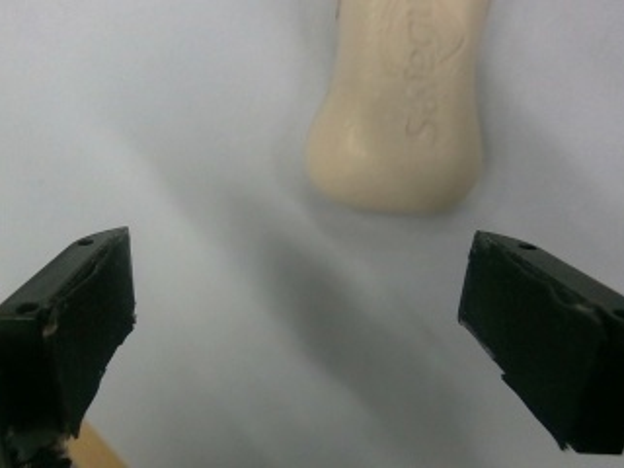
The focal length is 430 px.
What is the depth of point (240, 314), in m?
0.154
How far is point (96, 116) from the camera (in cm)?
15.4
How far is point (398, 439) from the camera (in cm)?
15.1
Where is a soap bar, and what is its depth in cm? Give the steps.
Location: (394, 147)
Endpoints: (327, 100), (475, 108)
Size in the image = sqrt((475 - 327)^2 + (108 - 100)^2) = 148 px
Physical size: about 4.0 cm
Depth = focal length * physical size / size in the image = 430 * 4.0 / 148 = 11.6 cm
